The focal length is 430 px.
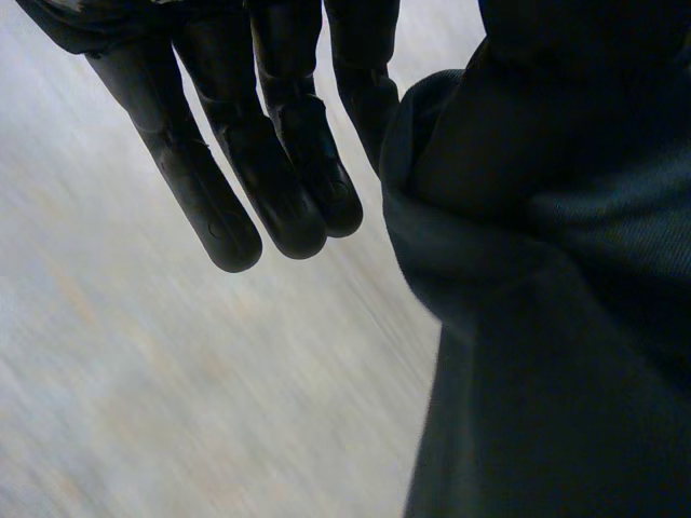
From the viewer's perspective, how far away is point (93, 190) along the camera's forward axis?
621mm

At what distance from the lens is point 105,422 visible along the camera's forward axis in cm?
57.3

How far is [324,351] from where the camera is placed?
66.0 centimetres

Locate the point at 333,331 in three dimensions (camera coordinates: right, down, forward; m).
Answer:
(-0.021, 0.109, 0.669)

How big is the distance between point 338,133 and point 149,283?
1.276 feet

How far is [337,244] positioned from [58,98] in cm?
47.3

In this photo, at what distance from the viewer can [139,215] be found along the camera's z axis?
2.069 feet

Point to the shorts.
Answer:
[519,249]

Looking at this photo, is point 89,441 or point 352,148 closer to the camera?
point 89,441

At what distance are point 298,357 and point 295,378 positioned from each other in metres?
0.031

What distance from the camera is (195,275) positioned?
2.085 ft

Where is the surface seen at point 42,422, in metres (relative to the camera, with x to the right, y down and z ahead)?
(-0.403, 0.212, 0.556)

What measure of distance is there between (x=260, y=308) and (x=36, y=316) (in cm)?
30.3

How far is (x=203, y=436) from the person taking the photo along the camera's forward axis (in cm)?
59.9

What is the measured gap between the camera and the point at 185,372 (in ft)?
1.995

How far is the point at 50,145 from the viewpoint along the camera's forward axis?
24.26 inches
